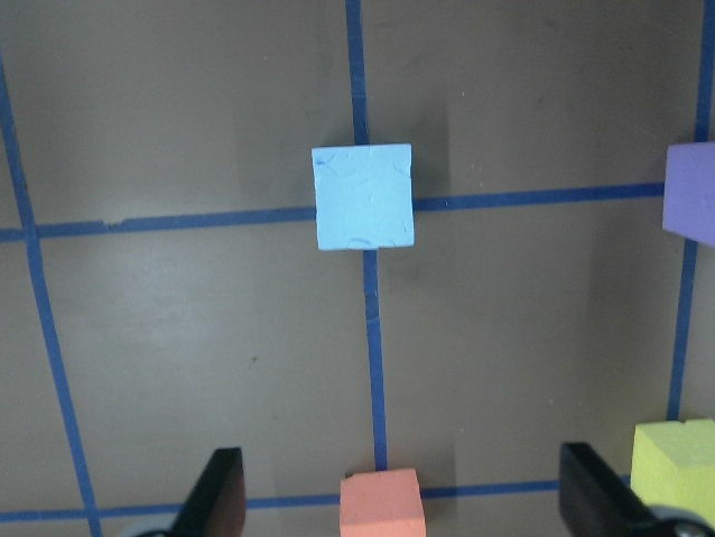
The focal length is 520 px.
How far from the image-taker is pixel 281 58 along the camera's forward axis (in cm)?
34.5

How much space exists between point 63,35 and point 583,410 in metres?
0.463

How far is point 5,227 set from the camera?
372 millimetres

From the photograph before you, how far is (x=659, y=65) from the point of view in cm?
34.7

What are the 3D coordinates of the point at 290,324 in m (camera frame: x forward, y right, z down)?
(0.393, -0.050, 0.042)

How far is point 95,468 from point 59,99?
28.6cm

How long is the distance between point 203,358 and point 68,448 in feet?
0.455

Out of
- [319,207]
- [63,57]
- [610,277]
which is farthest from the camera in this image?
[610,277]

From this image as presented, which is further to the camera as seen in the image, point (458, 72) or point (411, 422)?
point (411, 422)

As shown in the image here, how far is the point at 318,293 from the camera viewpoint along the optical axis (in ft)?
1.269

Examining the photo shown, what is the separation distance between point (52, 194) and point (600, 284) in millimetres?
400

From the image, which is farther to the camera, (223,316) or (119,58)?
(223,316)

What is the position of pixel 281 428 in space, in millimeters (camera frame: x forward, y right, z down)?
(415, -60, 128)

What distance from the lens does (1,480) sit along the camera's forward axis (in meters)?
0.425

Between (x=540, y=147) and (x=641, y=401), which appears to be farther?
(x=641, y=401)

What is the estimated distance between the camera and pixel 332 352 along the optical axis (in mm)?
399

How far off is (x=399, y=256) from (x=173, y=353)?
0.614 feet

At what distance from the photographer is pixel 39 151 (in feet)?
1.178

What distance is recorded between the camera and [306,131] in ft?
1.172

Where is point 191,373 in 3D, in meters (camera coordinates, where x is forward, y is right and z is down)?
(0.402, -0.128, 0.081)

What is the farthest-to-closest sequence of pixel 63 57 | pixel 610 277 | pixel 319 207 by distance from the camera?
pixel 610 277 > pixel 63 57 > pixel 319 207

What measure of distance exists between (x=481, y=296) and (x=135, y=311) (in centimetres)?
25.8

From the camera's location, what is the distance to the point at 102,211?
1.213 feet
